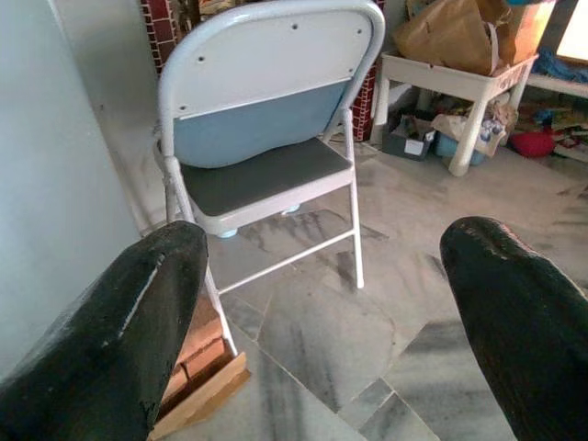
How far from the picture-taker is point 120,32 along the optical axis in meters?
0.865

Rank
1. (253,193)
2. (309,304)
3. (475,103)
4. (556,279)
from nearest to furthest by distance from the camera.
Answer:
(556,279) < (253,193) < (309,304) < (475,103)

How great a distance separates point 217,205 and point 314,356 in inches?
17.63

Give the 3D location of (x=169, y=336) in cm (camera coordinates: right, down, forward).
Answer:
(-2.6, 2.5, 7.8)

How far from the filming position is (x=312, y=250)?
0.929m

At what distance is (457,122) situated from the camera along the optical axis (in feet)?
5.039

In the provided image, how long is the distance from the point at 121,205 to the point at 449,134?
1379 mm

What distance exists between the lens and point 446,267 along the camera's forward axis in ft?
0.329

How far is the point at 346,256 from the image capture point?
1.172 metres

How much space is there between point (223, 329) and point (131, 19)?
0.742 meters

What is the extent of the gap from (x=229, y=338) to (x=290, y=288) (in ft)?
0.880

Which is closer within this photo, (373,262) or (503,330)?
(503,330)

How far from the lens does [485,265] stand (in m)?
0.080

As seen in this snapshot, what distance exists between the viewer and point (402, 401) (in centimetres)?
82.3

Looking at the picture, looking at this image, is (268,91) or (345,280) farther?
(345,280)

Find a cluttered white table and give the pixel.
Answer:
[459, 77]

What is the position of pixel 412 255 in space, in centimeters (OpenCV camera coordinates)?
(37.1, 12.2, 117.3)

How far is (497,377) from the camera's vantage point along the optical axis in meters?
0.076
